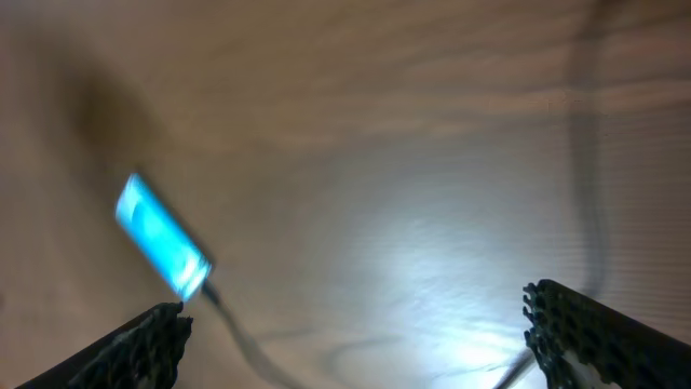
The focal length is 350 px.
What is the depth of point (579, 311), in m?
0.075
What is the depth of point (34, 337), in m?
0.612
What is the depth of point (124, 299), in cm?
47.2
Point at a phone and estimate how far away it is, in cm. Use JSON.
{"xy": [154, 230], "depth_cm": 40.3}
